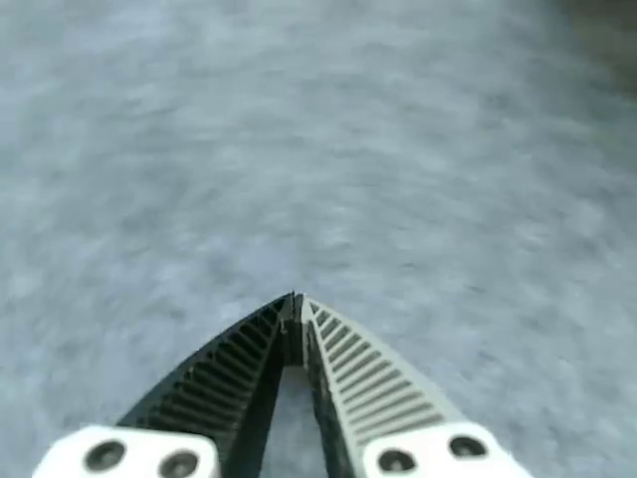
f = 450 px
Q1. What's the z-distance of the surface at (607, 273) from the camera (metres)? Round it. Return JSON.
A1. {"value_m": 0.11}

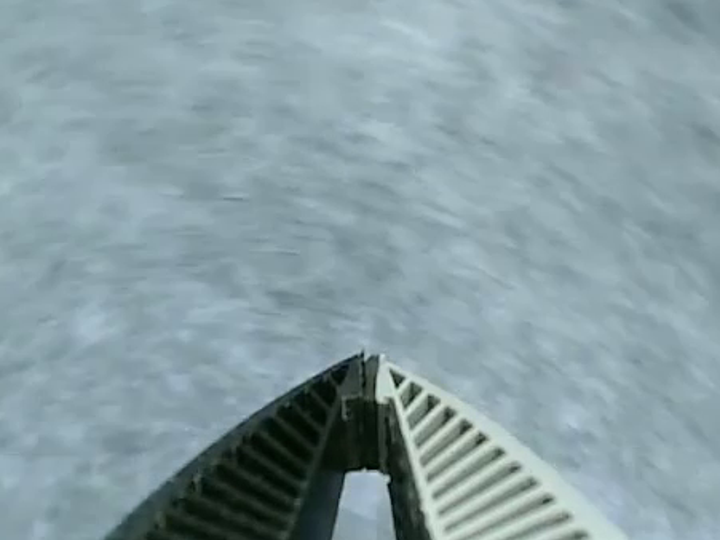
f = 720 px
Q2. What's the z-distance of the surface at (438, 484) from the camera (metres)? Round it. Return JSON.
A2. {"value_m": 0.09}

